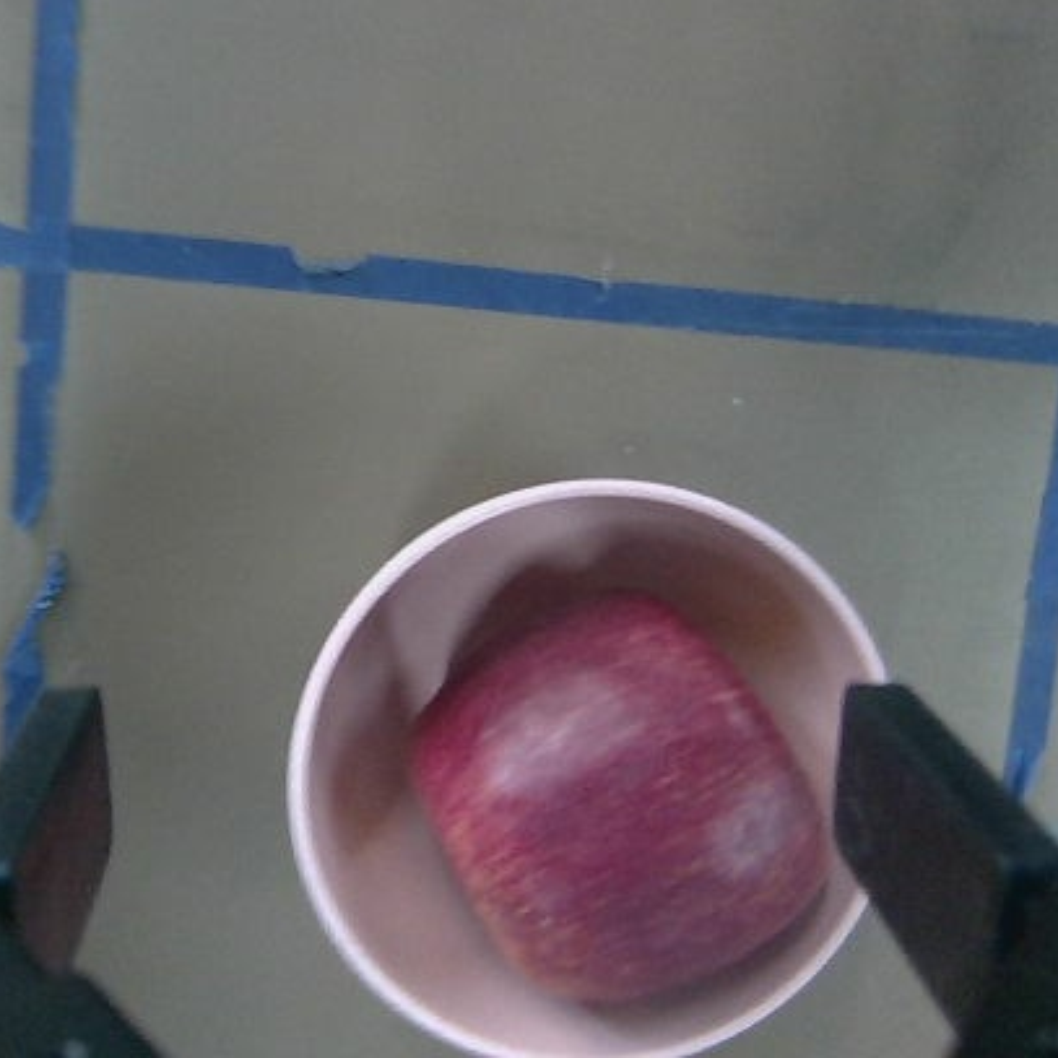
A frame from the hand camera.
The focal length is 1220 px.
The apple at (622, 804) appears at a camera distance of 22cm.
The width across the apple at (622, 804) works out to 7cm.
